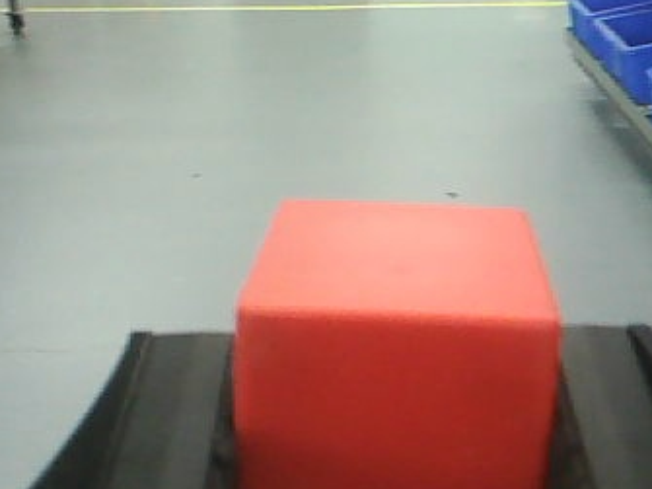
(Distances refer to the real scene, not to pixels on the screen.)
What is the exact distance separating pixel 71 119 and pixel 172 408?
308.8 cm

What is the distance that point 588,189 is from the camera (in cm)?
246.7

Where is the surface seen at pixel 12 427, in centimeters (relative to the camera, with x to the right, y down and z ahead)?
(-52.5, 30.3, 173.1)

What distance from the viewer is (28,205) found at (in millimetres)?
2524

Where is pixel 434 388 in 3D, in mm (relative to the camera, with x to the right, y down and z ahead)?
(12, 15, 106)

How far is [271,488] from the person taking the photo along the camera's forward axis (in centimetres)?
11.1

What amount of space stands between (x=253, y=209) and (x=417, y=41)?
154.4 cm

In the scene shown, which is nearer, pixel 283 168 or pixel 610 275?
pixel 610 275

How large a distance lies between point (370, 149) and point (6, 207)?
975mm

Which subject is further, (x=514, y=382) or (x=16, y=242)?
(x=16, y=242)

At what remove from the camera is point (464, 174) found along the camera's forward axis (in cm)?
258.1

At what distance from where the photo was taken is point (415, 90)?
320.1cm

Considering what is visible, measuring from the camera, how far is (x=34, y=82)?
3.419m

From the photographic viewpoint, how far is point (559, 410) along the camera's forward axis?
0.105 metres

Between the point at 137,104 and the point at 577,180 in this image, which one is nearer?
the point at 577,180

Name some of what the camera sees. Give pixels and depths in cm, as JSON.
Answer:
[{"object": "red block", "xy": [392, 390], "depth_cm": 10.6}]

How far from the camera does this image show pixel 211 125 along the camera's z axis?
2981 millimetres

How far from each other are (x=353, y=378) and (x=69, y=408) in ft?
5.716
